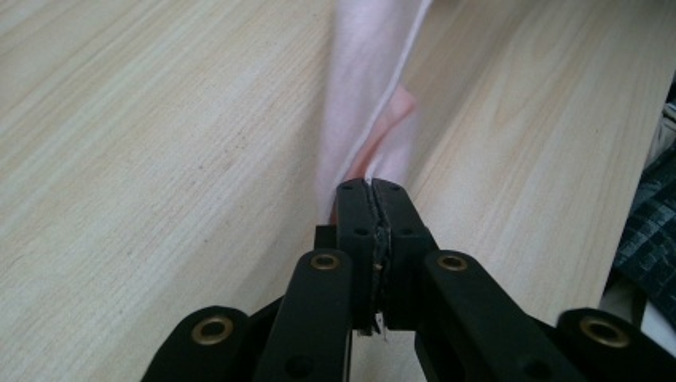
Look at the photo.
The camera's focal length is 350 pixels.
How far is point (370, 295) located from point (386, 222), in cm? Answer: ~1.8 cm.
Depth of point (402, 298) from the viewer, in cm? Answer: ~7.9 cm.
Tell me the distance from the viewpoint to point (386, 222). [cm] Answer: ~8.5 cm.
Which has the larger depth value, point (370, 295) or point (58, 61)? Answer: Point (58, 61).
